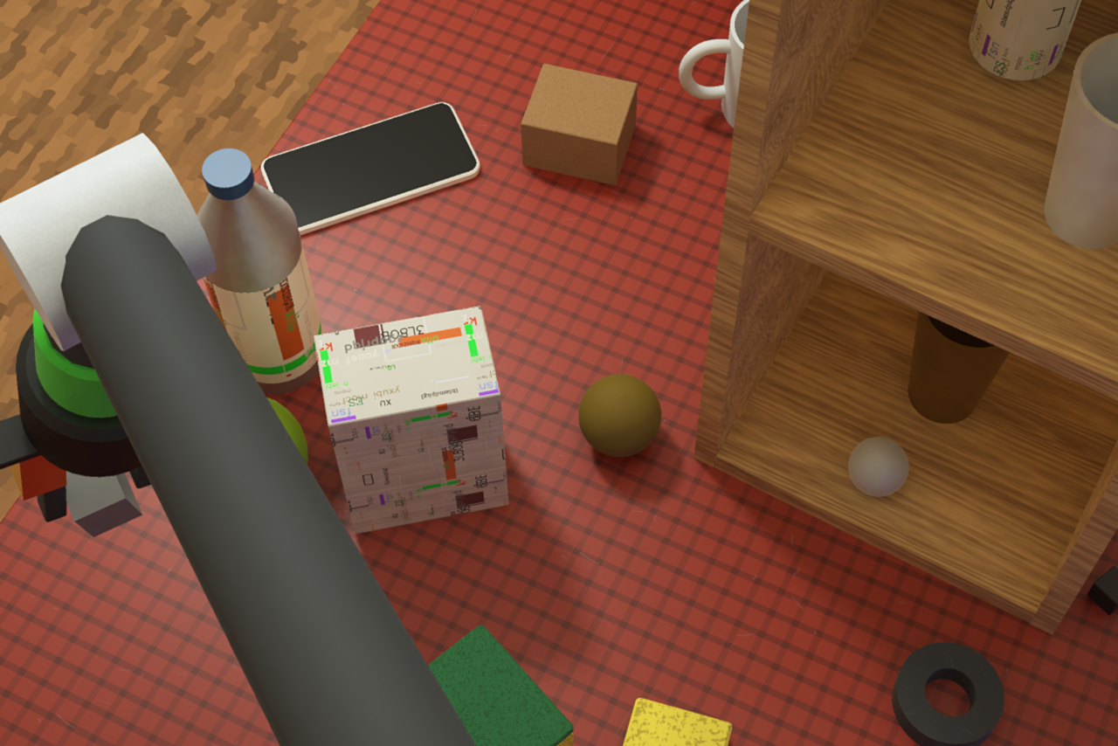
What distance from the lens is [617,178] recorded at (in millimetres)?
1326

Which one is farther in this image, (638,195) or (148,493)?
(638,195)

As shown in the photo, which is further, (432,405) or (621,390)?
(621,390)

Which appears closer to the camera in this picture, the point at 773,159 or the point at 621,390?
the point at 773,159

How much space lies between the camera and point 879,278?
935 millimetres

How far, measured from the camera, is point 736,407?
1179mm

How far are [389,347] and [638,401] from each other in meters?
0.185

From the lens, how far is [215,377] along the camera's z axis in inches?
22.06

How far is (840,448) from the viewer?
3.915 ft

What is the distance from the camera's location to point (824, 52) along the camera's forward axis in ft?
3.075

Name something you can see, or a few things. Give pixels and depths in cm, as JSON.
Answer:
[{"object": "phone", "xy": [372, 167], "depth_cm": 133.0}, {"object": "bottle", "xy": [259, 274], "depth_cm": 111.2}]

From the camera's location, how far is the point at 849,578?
1.161 meters

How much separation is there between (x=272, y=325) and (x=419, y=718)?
73.7 centimetres

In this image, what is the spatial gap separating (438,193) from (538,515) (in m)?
0.283

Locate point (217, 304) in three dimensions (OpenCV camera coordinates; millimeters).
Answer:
(-225, -45, 1153)

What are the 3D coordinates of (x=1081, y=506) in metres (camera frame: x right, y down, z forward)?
(0.350, 0.089, 1.169)

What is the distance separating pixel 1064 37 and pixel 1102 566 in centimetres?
37.6

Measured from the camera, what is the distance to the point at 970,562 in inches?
45.22
